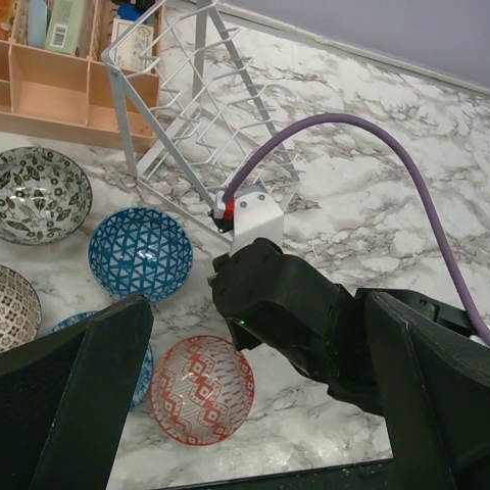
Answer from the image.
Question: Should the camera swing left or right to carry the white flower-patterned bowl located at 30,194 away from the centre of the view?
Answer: Right

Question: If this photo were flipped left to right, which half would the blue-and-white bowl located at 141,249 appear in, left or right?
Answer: Right

